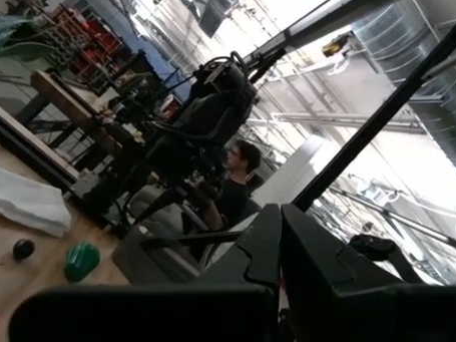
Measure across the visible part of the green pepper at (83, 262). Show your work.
Actual size ≈ 4.8 cm
Edge pixels: (65, 262), (98, 262)
Size in the image = 98 − 65 = 33 px
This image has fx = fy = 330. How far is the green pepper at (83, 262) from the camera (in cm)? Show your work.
Depth = focal length × actual size ÷ size in the image = 330 × 4.8 ÷ 33 = 48.0 cm
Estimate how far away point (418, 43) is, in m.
2.41
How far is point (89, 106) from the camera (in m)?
1.61
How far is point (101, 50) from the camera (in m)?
4.67
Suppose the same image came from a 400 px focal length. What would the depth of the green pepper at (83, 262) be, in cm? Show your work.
Depth = focal length × actual size ÷ size in the image = 400 × 4.8 ÷ 33 = 58.2 cm
